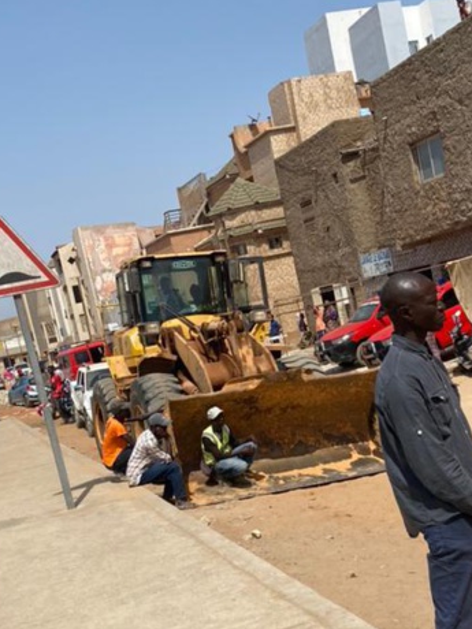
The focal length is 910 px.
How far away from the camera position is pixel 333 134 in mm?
29741

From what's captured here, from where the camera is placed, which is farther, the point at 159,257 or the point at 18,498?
the point at 159,257

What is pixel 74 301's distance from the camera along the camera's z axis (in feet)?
223

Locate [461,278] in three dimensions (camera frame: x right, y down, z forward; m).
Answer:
(4.85, -0.77, 19.45)

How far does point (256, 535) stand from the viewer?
785 cm

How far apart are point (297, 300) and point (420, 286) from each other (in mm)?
33318

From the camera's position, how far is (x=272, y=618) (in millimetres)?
4945

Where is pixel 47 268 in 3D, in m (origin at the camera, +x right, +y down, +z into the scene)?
(-1.91, -0.45, 9.41)

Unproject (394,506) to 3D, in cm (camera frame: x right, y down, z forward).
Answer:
(145, 176, 814)

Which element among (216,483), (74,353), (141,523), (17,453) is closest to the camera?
(141,523)

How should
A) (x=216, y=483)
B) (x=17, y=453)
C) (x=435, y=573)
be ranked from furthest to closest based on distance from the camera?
1. (x=17, y=453)
2. (x=216, y=483)
3. (x=435, y=573)

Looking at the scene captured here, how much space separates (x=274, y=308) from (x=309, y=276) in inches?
151

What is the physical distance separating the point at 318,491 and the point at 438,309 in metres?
6.13

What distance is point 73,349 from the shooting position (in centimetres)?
2678

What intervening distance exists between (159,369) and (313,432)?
272 cm

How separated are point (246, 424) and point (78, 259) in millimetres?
57469

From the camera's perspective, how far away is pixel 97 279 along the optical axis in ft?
209

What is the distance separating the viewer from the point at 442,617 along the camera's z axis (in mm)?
3204

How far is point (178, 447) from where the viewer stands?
32.3 ft

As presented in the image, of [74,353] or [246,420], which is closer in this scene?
[246,420]

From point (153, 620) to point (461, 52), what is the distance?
20454 mm

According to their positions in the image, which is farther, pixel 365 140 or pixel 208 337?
pixel 365 140

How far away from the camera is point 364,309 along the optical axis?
22226 millimetres
